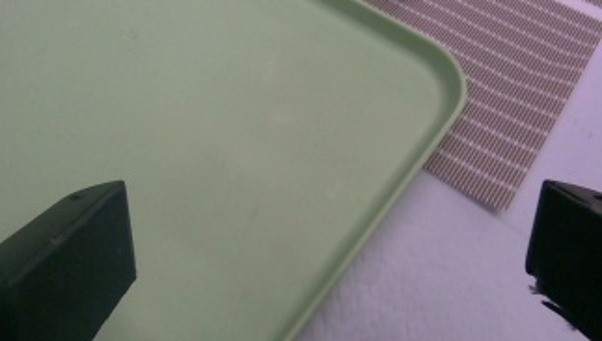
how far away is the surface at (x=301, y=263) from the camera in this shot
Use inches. 6.6 inches.
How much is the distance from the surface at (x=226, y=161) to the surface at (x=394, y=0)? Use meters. 0.144 meters.
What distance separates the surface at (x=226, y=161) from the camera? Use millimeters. 189 millimeters.
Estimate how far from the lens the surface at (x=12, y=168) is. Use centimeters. 18.4 centimeters.
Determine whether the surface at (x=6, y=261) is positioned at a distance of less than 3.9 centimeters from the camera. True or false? False.
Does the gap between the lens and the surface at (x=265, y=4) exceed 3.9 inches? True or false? True.
